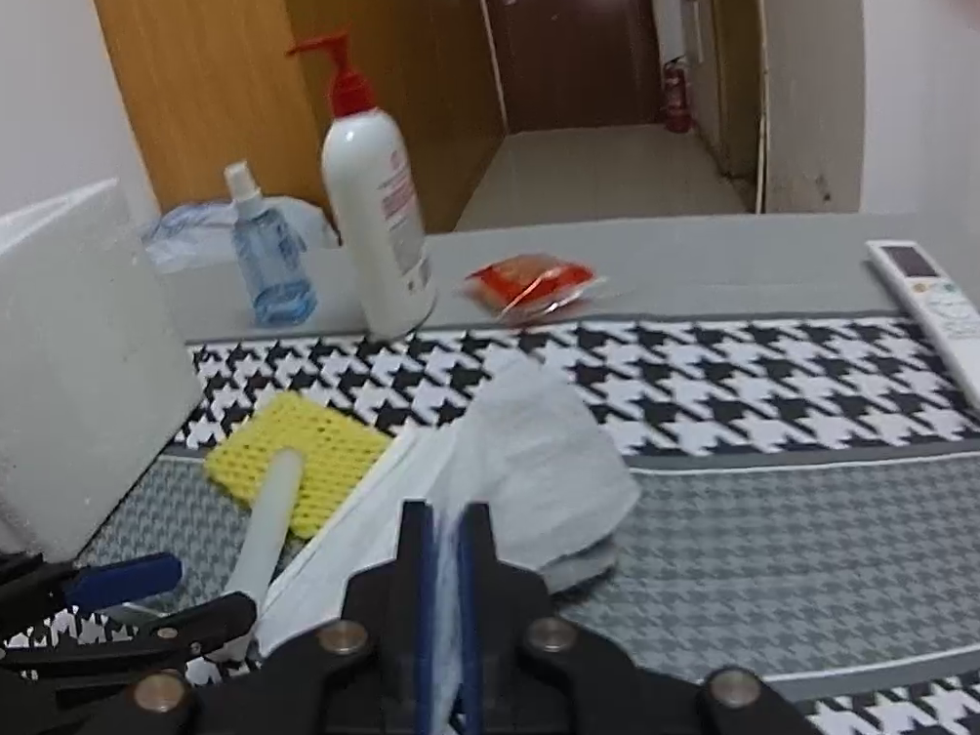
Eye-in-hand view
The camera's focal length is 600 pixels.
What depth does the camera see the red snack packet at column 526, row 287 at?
15 in.
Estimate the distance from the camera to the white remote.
11 in.
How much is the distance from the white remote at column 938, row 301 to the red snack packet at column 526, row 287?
11 in.
